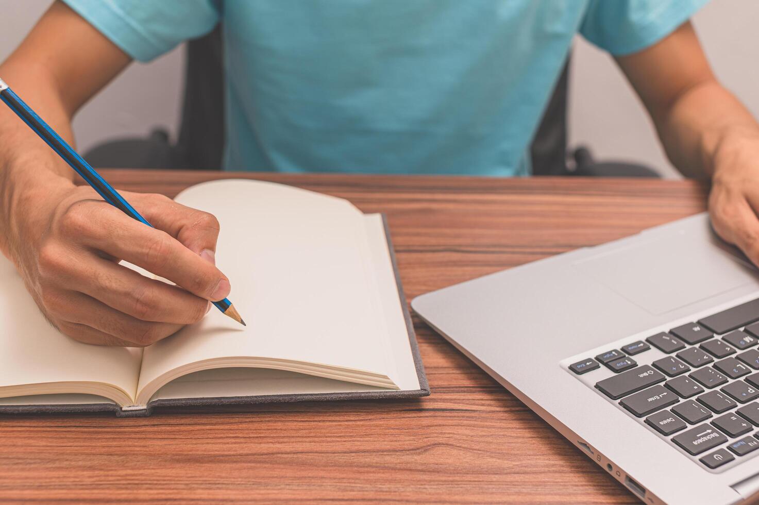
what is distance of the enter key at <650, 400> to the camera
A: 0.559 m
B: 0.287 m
A
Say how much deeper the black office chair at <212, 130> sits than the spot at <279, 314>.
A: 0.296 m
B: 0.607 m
B
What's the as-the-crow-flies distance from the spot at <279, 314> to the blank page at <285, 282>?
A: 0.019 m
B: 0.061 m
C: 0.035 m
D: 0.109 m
C
